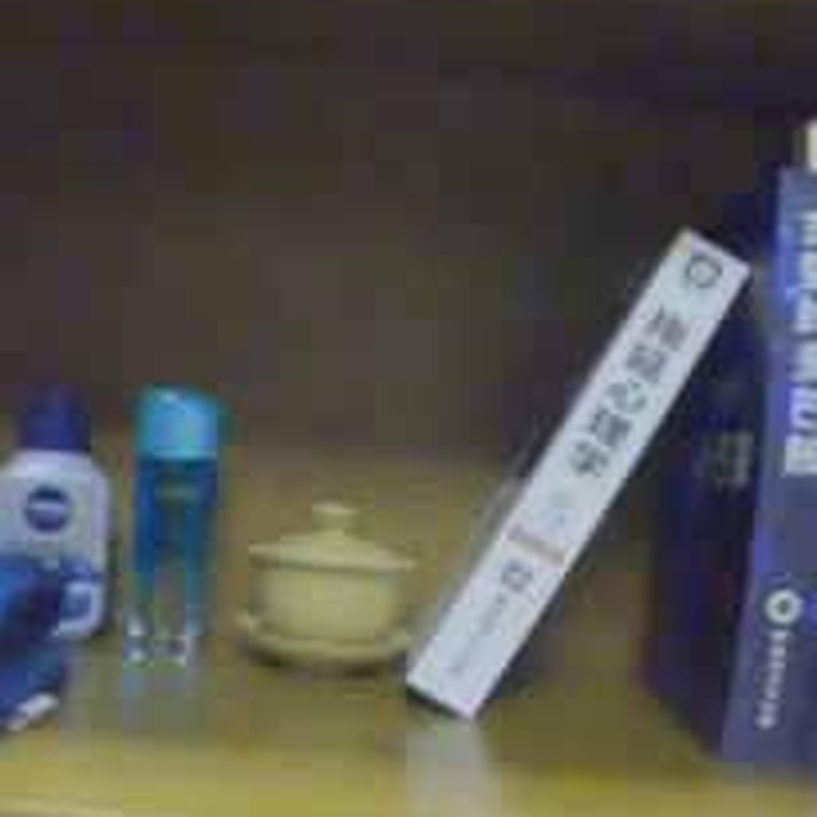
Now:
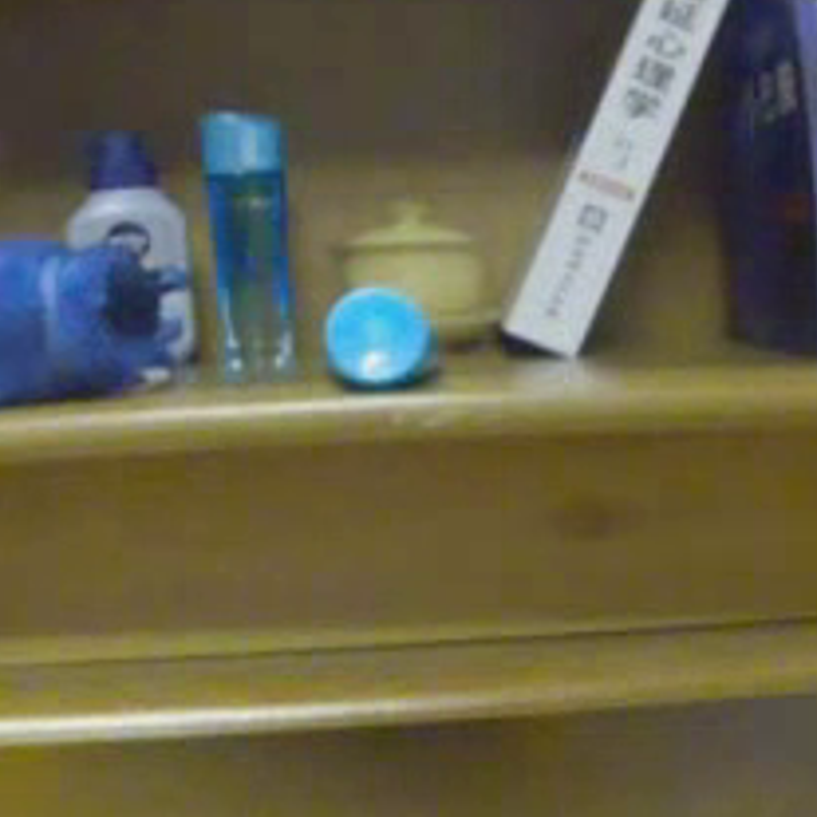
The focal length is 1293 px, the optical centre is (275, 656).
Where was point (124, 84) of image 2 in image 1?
[79, 316]
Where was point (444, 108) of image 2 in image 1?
[396, 394]
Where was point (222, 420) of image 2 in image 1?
out of view
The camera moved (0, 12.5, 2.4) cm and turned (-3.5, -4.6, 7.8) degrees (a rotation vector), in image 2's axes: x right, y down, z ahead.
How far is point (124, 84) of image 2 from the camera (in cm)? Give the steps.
Same point in image 1: (79, 316)
Lens distortion: too large to triangulate
Depth ≈ 66.4 cm
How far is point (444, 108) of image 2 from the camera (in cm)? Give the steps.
Same point in image 1: (396, 394)
Lens distortion: too large to triangulate
Depth ≈ 65.5 cm
